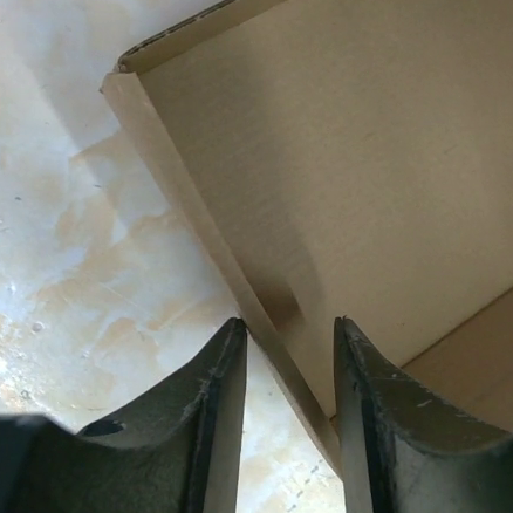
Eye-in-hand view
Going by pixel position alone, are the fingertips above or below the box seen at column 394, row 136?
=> Below
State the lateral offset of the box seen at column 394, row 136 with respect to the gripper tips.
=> 0.035 meters right
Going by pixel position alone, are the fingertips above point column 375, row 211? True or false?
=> False
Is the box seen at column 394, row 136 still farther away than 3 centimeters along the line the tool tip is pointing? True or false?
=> True
